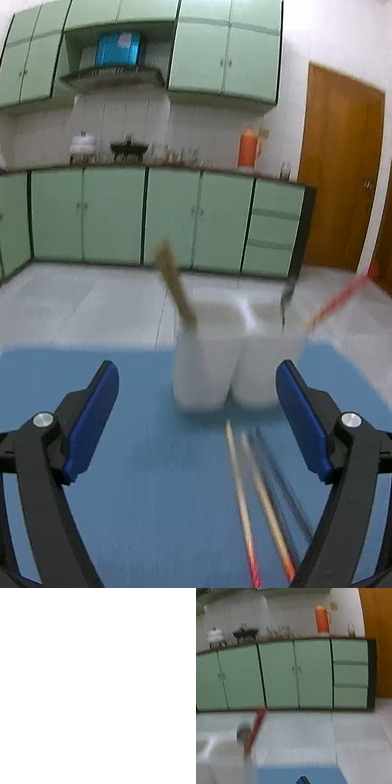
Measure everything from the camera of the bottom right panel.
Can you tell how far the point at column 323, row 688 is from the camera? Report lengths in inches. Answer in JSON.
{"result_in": 76.7}
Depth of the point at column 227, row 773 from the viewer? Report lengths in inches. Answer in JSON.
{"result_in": 9.7}
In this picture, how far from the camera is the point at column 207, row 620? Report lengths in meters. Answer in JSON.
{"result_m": 2.417}
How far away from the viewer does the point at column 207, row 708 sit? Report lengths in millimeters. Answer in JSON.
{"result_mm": 2176}
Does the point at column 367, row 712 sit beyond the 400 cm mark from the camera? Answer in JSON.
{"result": false}
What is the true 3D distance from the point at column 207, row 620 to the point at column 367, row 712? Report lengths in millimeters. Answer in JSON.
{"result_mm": 2396}
